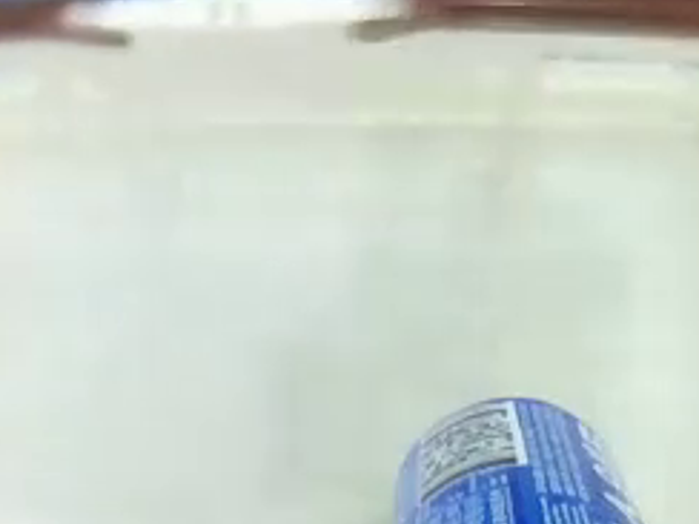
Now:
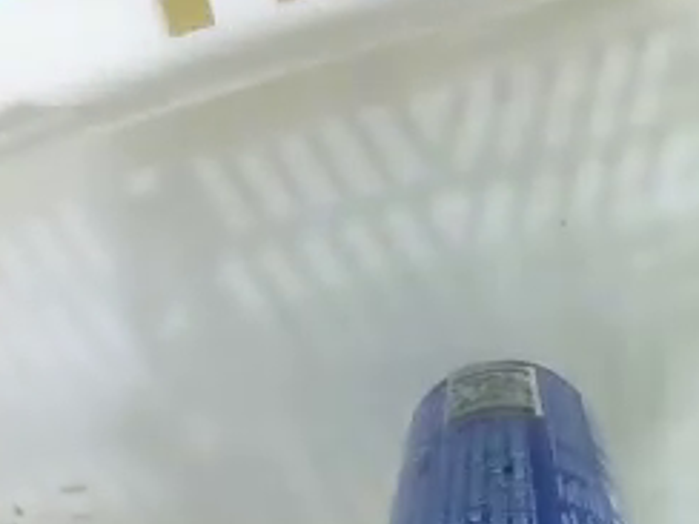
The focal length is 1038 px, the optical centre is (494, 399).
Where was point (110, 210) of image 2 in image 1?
[129, 171]
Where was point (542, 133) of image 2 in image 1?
[369, 196]
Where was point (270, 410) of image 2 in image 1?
[177, 310]
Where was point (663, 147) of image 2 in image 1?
[432, 220]
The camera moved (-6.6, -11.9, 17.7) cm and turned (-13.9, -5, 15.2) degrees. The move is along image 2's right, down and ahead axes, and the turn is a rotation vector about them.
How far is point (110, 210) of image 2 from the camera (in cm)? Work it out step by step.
Same point in image 1: (129, 171)
Lens distortion: too large to triangulate
Depth ≈ 25.2 cm
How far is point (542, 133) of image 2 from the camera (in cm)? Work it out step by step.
Same point in image 1: (369, 196)
Lens distortion: small
With the camera's turn undone = (369, 196) rotated by (13.9, 5, -15.2) degrees = (367, -46)
Disparity in y = -46 − 133 = -179 px
Pixels from centre = -46 − 399 = -445 px
Depth = (focal length × move down − pixels from centre × move ahead) / disparity = (1038 × (-11.9) − (-445) × 17.7) / (-179) = (-12352.2 − (-7876.5)) / (-179) = -4475.7 / (-179) = 25.0 cm
